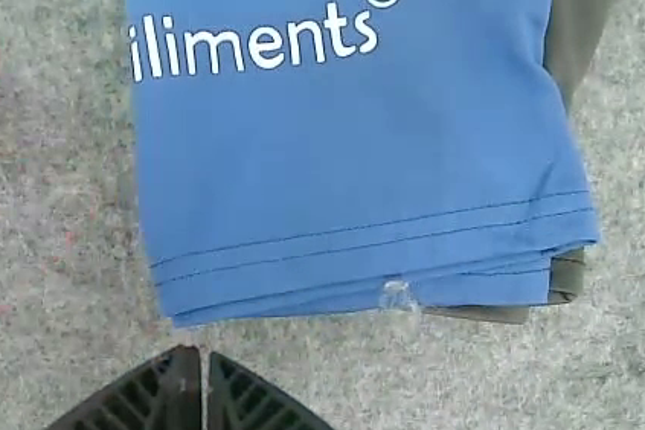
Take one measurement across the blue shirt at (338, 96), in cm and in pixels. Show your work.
Real size: about 14.0 cm
Edges: (136, 109), (554, 83)
Apparent size = sqrt((554 - 136)^2 + (109 - 83)^2) = 419 px
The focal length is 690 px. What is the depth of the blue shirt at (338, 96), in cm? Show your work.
Distance = focal length * real size / apparent size = 690 * 14.0 / 419 = 23.1 cm
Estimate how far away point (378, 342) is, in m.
0.28
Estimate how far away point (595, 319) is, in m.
0.30
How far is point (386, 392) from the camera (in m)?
0.29
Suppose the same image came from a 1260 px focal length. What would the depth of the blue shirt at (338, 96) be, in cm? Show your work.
Distance = focal length * real size / apparent size = 1260 * 14.0 / 419 = 42.1 cm
